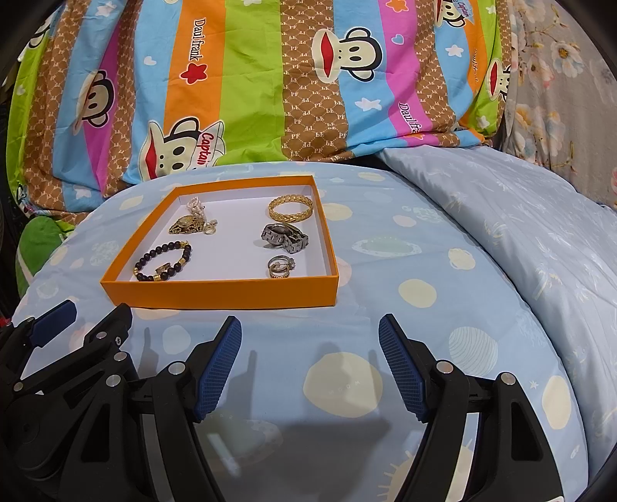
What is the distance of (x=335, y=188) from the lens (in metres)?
0.356

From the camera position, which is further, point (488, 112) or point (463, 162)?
point (488, 112)

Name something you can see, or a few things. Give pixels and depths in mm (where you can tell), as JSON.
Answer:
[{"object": "silver watch", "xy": [285, 236], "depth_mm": 229}, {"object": "gold bangle", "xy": [289, 207]}, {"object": "dark bead bracelet", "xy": [164, 260]}, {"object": "pale blue pillow", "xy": [520, 239]}, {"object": "orange box lid", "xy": [219, 295], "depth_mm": 161}]

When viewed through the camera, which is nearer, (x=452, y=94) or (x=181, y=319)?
(x=181, y=319)

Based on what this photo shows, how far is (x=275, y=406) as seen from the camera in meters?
0.119

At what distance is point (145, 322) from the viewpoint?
0.510 feet

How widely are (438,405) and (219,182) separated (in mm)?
339

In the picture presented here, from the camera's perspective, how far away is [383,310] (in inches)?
6.87

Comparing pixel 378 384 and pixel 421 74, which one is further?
pixel 421 74

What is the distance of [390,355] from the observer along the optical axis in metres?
0.094

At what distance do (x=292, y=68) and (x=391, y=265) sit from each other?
509mm

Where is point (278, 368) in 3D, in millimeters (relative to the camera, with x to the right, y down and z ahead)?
(-20, 68, 139)

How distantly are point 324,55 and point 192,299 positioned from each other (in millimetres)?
618

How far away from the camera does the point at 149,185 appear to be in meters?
0.382

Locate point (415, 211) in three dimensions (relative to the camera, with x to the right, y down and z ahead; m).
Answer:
(0.147, -0.068, 0.307)

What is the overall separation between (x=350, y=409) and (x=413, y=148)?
0.520 metres

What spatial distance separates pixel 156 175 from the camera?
1.408ft

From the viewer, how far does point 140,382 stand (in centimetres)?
6.3
